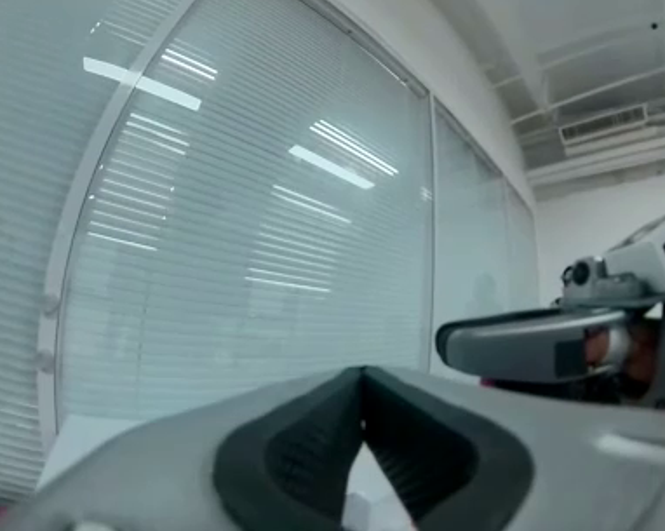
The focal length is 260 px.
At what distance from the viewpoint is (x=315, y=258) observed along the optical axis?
77.4 centimetres

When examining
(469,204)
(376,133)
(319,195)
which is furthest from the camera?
(469,204)

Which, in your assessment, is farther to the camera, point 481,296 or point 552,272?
point 552,272

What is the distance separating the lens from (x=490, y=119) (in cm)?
200.4

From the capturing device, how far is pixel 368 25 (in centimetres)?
98.1

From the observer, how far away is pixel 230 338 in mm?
602

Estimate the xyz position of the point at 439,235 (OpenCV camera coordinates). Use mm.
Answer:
(527, -142, 1226)

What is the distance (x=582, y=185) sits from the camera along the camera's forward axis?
252.1 cm

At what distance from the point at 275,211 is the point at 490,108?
2.587 metres

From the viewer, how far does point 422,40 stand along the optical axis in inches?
52.76

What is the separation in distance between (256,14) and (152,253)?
2.775 ft

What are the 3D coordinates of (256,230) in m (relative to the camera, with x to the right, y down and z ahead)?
(-0.195, -0.088, 0.658)

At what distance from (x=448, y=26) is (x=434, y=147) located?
168.9 centimetres

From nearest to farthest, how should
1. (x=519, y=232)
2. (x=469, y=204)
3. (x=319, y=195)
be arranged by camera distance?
(x=319, y=195) < (x=469, y=204) < (x=519, y=232)

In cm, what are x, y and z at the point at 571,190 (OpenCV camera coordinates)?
(315.4, -93.2, 261.7)

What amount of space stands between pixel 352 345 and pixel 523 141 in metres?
3.680

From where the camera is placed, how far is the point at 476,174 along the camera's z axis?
1.625 m

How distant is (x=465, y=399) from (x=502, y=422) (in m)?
0.014

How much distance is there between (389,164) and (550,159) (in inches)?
125.14

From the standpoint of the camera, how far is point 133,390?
0.453 meters

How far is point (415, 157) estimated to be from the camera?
1.155m

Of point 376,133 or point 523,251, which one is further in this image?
point 523,251

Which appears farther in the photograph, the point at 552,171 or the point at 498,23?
the point at 552,171
